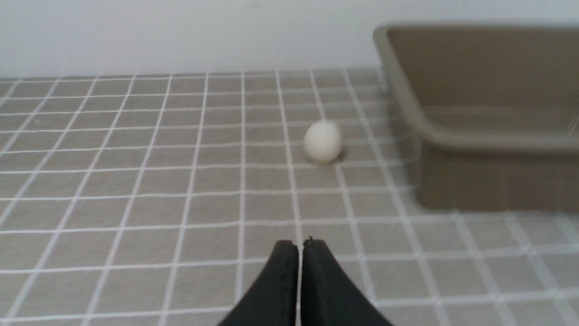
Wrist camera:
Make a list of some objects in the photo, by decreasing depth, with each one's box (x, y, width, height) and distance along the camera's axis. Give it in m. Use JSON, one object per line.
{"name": "brown open box", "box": [374, 25, 205, 186], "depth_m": 0.484}
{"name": "white ball", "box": [304, 120, 38, 43], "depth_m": 0.403}

